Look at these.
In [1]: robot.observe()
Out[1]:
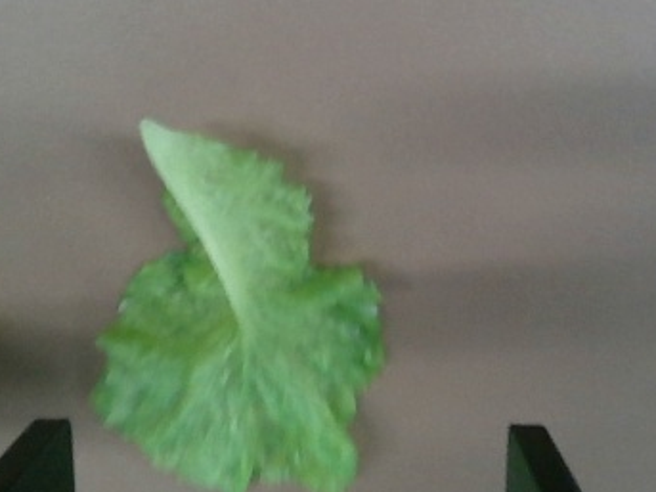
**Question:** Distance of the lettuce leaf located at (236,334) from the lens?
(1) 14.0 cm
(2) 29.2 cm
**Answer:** (2)

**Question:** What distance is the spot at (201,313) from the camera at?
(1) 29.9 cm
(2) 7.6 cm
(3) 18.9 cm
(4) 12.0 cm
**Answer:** (1)

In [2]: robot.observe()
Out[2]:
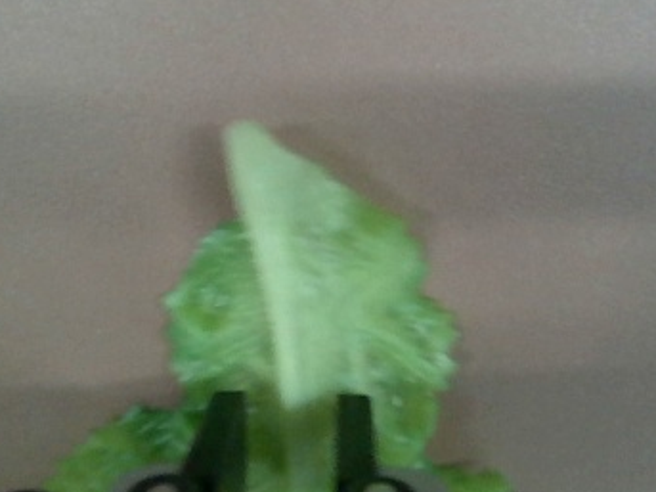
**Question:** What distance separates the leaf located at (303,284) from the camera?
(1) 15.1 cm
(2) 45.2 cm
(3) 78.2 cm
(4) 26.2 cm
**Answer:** (1)

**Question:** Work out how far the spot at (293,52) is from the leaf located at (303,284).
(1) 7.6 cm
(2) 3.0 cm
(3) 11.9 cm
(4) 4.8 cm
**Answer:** (4)

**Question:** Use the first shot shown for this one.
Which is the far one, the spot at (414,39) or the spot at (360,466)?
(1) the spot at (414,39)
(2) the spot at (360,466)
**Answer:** (2)

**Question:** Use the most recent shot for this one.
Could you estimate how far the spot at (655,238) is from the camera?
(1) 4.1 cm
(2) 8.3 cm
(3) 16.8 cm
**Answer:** (3)

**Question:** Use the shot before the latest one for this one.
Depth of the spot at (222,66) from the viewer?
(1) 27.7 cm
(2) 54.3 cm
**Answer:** (1)

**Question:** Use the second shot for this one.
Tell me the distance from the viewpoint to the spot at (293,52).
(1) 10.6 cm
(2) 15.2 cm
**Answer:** (2)

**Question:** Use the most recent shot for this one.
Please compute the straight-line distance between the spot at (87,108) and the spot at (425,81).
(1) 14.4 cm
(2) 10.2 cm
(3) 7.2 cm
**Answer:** (3)

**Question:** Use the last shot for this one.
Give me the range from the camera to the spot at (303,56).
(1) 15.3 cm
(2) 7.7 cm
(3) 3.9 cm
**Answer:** (1)

